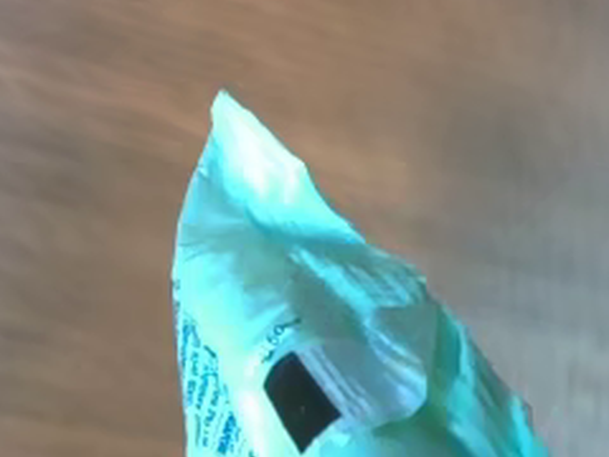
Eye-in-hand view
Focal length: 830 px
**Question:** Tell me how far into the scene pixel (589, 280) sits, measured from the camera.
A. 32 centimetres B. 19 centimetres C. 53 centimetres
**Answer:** B

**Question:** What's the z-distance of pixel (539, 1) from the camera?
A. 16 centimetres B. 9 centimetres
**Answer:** A

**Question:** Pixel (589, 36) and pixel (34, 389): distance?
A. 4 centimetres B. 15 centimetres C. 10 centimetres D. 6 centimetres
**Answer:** B

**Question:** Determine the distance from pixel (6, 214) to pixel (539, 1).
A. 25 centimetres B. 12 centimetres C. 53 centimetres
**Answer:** B

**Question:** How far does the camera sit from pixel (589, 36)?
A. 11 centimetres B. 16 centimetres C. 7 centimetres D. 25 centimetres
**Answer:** B

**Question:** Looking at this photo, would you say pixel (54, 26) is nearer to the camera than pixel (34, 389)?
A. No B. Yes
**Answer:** B

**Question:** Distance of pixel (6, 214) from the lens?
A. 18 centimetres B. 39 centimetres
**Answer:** A

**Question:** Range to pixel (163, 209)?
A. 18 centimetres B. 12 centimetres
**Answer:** A

